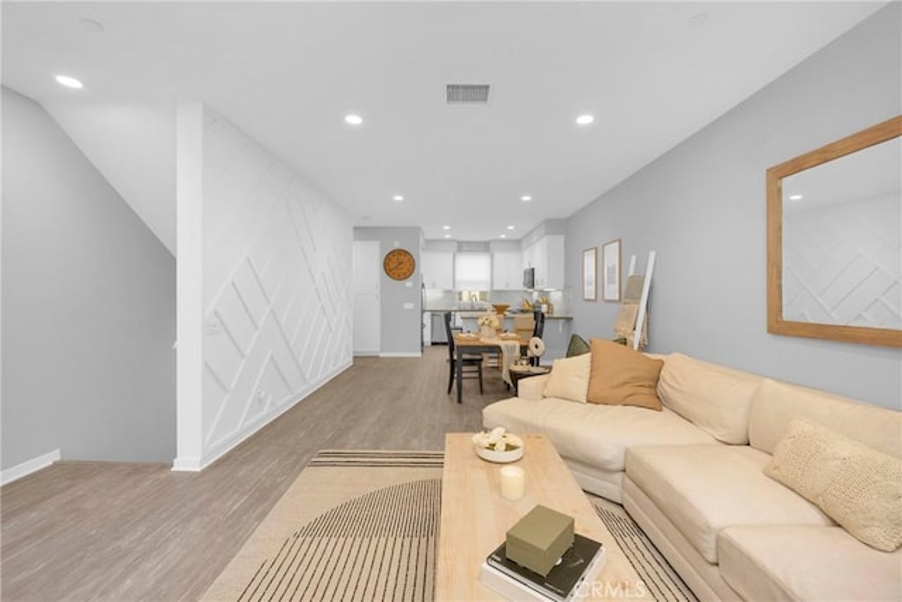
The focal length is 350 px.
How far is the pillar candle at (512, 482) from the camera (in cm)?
144.4
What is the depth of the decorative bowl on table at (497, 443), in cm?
180.1
